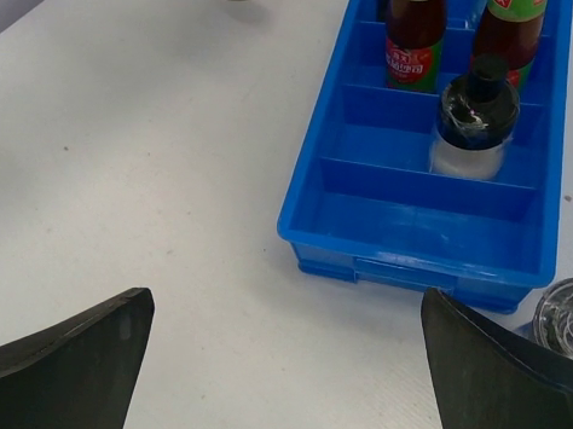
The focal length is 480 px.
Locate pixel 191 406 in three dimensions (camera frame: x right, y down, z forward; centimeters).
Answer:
(-8.0, 16.3, 39.3)

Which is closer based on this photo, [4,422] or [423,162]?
[4,422]

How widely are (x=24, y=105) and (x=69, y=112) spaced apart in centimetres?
6.8

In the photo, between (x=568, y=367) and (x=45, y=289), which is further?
(x=45, y=289)

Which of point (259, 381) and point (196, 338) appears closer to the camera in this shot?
point (259, 381)

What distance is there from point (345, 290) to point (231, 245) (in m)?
0.119

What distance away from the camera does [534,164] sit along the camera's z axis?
39.2 cm

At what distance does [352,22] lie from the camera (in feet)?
1.484

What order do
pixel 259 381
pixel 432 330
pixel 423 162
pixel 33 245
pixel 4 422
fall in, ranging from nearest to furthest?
pixel 4 422 < pixel 432 330 < pixel 259 381 < pixel 423 162 < pixel 33 245

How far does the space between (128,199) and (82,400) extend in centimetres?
42.5

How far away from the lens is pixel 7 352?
93mm

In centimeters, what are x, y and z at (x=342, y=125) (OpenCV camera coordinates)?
(5.7, -9.0, 48.5)

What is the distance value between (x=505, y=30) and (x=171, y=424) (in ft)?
1.356

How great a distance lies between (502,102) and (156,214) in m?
0.337

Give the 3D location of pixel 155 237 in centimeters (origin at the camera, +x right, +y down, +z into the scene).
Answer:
(-13.1, 2.4, 48.0)

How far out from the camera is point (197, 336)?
16.60 inches

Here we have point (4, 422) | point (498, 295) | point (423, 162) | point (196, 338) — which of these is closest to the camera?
point (4, 422)

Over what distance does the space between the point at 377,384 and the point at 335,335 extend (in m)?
0.054

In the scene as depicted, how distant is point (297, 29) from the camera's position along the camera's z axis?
1.910 ft

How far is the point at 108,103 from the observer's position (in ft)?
1.909

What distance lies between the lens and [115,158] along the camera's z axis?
0.538 metres

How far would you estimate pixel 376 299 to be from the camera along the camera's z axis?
40.8 cm

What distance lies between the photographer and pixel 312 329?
15.97 inches
